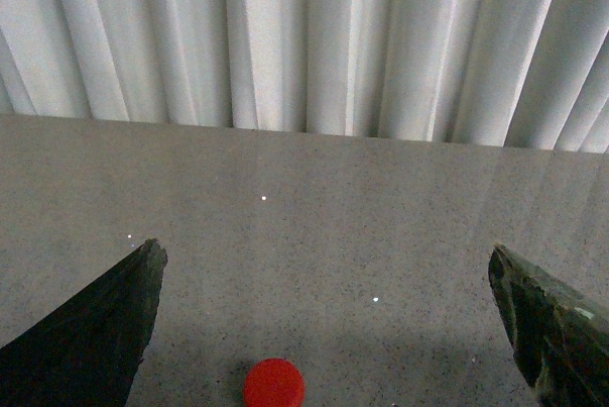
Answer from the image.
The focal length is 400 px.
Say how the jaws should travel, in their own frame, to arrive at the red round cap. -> left by 15 mm / down by 173 mm / forward by 75 mm
